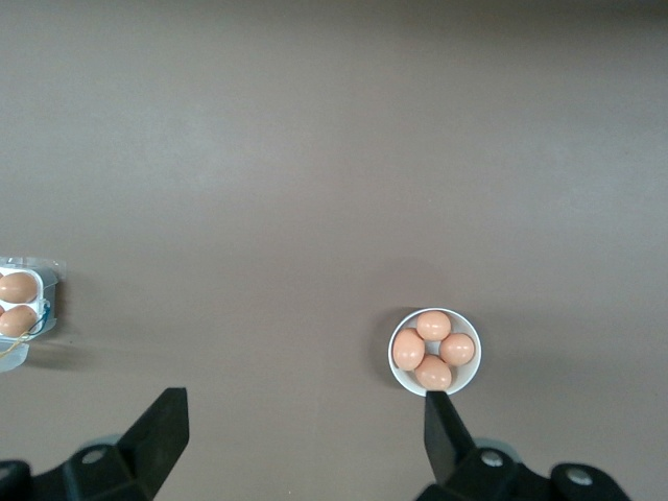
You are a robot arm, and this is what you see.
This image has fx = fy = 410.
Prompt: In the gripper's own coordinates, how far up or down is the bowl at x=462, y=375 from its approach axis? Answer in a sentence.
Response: The gripper should go 14.3 cm down.

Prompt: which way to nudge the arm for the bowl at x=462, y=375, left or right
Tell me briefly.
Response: Confirmed: right.

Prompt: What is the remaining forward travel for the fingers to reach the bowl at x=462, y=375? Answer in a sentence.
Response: The bowl at x=462, y=375 is 34.7 cm ahead.

